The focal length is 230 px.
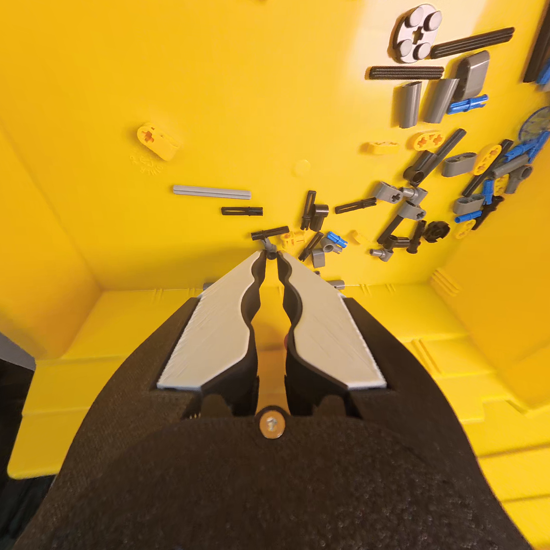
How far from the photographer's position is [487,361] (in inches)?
6.23

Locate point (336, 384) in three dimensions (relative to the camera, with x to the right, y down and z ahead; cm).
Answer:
(1.7, 3.0, 6.4)

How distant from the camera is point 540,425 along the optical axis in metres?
0.192

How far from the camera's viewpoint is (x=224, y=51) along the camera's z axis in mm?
88

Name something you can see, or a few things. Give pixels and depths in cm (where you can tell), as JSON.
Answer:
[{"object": "glossy yellow bin", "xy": [89, 89], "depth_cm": 9.1}, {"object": "small grey-and-black pin", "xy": [269, 248]}]

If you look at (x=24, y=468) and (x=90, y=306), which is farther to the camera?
(x=90, y=306)

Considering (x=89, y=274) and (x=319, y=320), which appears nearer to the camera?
(x=319, y=320)

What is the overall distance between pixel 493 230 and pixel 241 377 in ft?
0.600

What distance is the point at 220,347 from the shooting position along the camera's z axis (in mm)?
74

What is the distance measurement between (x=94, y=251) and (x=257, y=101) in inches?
4.96

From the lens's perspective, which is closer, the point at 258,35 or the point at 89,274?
the point at 258,35

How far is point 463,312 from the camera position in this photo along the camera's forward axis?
0.174 m

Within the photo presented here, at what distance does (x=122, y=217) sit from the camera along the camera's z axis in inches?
5.06

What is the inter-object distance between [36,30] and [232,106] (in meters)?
0.068

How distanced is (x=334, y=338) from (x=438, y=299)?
0.525ft

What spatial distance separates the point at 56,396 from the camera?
0.122m

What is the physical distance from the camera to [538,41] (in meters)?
0.095

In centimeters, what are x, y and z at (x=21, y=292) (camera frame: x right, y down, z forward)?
(-11.8, 0.8, 10.8)
